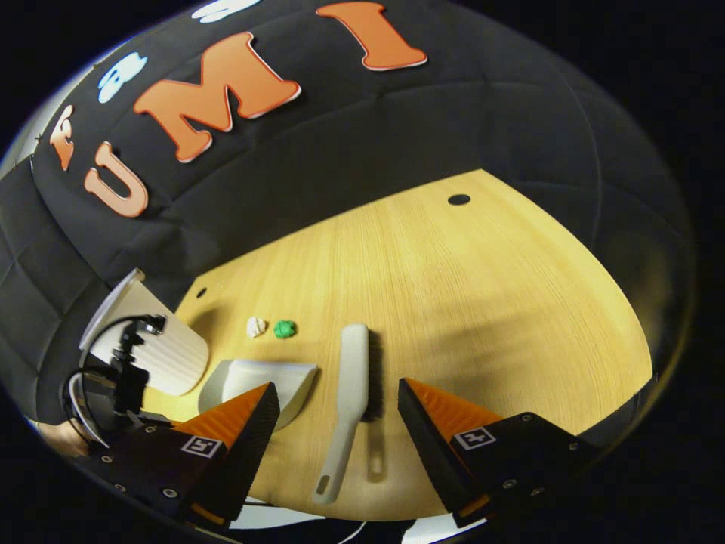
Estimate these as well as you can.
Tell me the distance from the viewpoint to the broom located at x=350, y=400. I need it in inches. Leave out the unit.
8.6
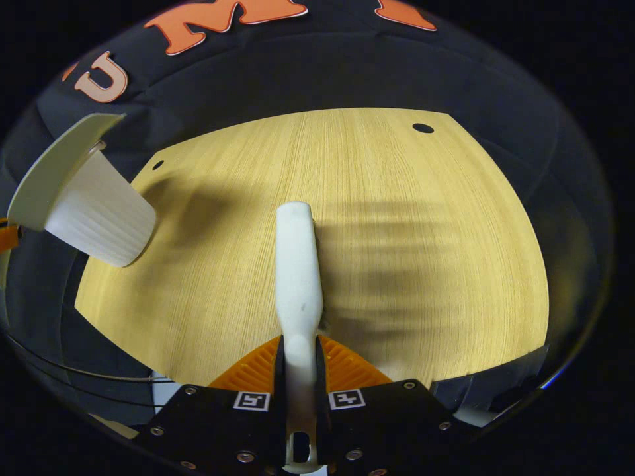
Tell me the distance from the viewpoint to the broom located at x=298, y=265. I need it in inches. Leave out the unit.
5.9
